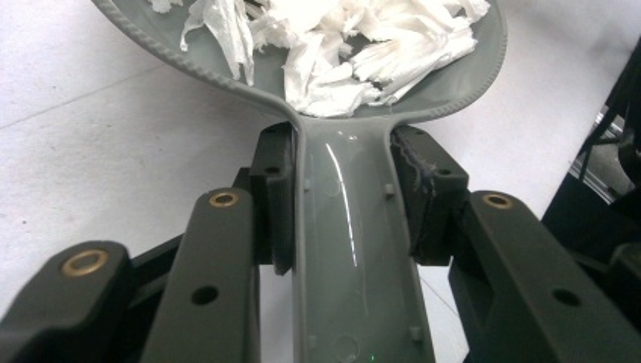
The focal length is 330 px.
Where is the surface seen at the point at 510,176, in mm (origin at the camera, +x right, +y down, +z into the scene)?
(117, -3, 201)

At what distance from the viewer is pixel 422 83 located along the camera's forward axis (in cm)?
13.7

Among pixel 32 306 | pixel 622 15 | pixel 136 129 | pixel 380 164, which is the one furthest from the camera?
pixel 622 15

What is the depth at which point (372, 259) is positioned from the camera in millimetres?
83

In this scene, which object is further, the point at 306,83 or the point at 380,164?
the point at 306,83

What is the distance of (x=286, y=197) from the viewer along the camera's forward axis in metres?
0.08

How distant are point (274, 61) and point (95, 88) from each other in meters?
0.09

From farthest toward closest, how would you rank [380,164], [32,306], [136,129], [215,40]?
[136,129] → [215,40] → [380,164] → [32,306]

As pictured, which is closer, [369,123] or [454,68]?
[369,123]

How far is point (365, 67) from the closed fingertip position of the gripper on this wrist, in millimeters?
47

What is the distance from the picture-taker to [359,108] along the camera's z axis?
12.9 cm

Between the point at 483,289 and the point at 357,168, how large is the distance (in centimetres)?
4.5

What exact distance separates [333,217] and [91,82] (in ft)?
0.45

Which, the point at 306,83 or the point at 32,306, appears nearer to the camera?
the point at 32,306

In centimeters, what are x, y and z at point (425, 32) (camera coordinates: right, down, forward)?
(4.4, -6.3, 13.8)

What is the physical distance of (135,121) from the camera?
14.8 cm

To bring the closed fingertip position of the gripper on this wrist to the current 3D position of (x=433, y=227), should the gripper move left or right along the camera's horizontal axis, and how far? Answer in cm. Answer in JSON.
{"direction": "right", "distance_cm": 2.3}

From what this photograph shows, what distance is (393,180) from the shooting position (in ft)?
0.31

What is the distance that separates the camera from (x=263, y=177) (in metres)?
0.08

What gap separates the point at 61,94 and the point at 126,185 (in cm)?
5.4

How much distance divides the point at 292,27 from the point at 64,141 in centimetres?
10.5

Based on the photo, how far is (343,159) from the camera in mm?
98

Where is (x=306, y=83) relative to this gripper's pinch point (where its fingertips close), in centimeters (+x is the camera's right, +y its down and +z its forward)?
(-1.0, -3.2, 1.4)

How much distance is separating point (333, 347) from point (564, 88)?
11.83 inches

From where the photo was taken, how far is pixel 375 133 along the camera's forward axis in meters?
0.10

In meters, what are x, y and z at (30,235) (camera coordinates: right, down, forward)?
(-0.104, 0.019, 0.117)

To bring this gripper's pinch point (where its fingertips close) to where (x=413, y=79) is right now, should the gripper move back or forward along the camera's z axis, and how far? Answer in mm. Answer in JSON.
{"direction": "forward", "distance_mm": 24}
